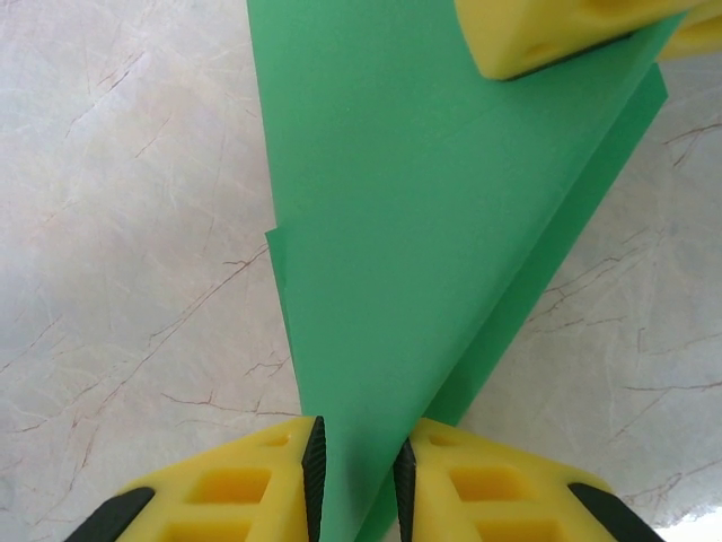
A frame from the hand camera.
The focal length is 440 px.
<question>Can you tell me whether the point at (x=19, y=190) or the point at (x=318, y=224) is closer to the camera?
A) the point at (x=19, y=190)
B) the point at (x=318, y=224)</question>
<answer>B) the point at (x=318, y=224)</answer>
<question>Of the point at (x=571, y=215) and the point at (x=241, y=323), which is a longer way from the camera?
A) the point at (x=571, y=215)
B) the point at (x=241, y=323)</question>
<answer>B) the point at (x=241, y=323)</answer>
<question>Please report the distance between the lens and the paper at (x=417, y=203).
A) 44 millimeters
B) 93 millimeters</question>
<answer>B) 93 millimeters</answer>
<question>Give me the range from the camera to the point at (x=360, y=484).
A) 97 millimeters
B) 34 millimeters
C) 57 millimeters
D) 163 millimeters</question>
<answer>A) 97 millimeters</answer>
